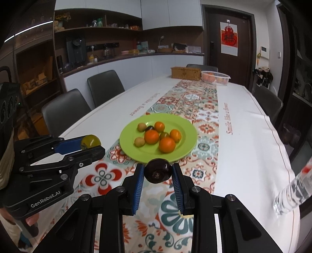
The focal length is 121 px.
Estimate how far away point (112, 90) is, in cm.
108.3
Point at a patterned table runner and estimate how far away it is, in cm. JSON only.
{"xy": [203, 109], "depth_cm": 48.1}
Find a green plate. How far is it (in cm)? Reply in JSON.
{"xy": [186, 124], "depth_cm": 36.4}
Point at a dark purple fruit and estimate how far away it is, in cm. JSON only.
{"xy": [158, 174], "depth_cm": 11.0}
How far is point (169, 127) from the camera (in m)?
0.378
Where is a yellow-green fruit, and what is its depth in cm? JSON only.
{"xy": [91, 141], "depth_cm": 13.3}
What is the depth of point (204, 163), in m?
0.266
